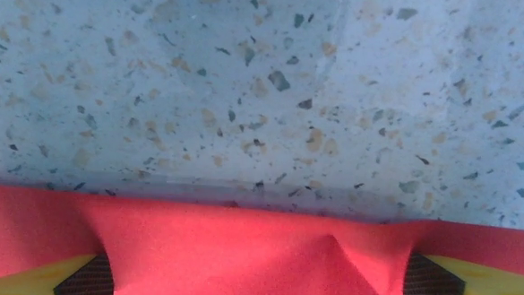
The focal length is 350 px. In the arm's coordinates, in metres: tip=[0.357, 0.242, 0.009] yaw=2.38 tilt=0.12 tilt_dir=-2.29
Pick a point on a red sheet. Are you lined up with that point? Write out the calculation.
Red sheet: at (213, 279)
Going straight down, the gripper lands at: (259, 272)
Error right in the picture ≈ -0.012 m
Error up in the picture ≈ 0.000 m
Picture right, in the arm's axes = (cos(yaw), sin(yaw)) = (cos(2.38), sin(2.38)) = (-0.724, 0.690)
Picture up, in the arm's axes = (-sin(yaw), cos(yaw)) = (-0.690, -0.724)
Move = error right × picture right + error up × picture up = -0.012 × (-0.724, 0.690) + 0.000 × (-0.690, -0.724) = (0.009, -0.008) m
New position = tip + move = (0.357, 0.242) + (0.009, -0.008) = (0.366, 0.234) m
Distance to move = √(0.009² + (-0.008)²) = 0.012 m
Lined up (within 0.02 m)? 0.012 < 0.02, so yes
